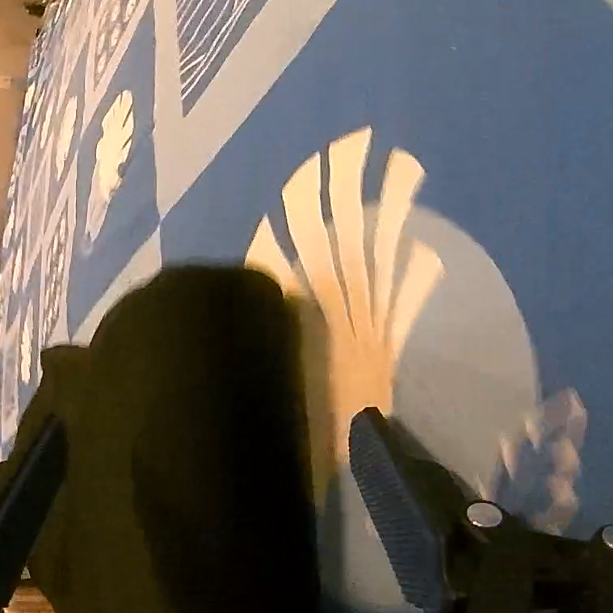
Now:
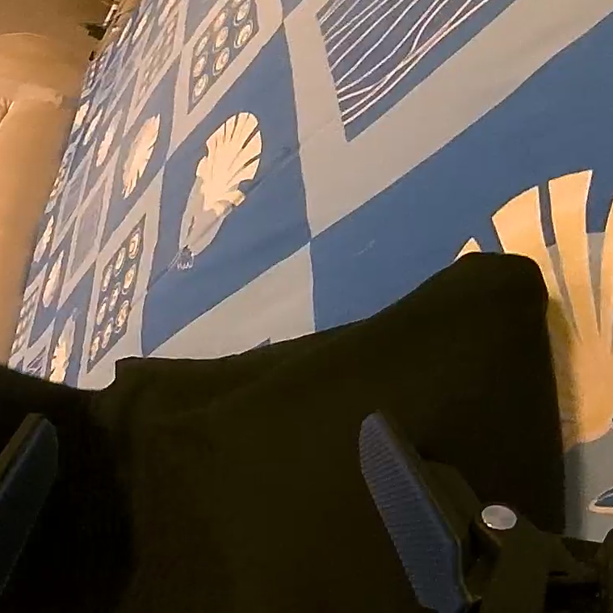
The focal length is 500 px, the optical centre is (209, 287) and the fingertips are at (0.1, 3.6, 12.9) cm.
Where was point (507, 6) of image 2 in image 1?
out of view
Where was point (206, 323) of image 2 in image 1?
[101, 309]
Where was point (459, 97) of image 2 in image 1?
[264, 56]
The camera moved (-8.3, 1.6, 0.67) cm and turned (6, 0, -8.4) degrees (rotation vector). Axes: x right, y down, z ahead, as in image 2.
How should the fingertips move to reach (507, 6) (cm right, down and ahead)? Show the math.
In image 1: out of view, so can't triangulate
Estimated depth: about 18.3 cm
Right of the camera: about 14.6 cm
Down from the camera: about -13.7 cm
From the fingertips = (right, down, depth) - fingertips = (14.6, -13.7, 18.3) - (0.1, 3.6, 12.9) = (14.5, -17.3, 5.4) cm
Between the fingers? no
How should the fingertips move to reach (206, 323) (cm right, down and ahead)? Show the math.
In image 1: (101, 309)
Lens distortion: small
With the camera's turn undone = (101, 309) rotated by (-6, 0, 8.4) degrees = (94, 345)
Parallax in x = 94 - 206 = -112 px
Pixels from centre = 94 - 209 = -115 px
Depth = (focal length * move right - pixels from centre * move ahead) / parallax = (500 * (-8.3) - (-115) * 0.67) / (-112) = (-4150 - (-77.05)) / (-112) = -4072.95 / (-112) = 36.4 cm
Right of the camera = (x - centre x) * depth / focal length = (206 - 209) * 36.4 / 500 = -0.2 cm
Down from the camera = (y - centre y) * depth / focal length = (323 - 287) * 36.4 / 500 = 2.6 cm
From the fingertips = (right, down, depth) - fingertips = (-0.2, 2.6, 36.4) - (0.1, 3.6, 12.9) = (-0.3, -1.0, 23.5) cm
Between the fingers? no
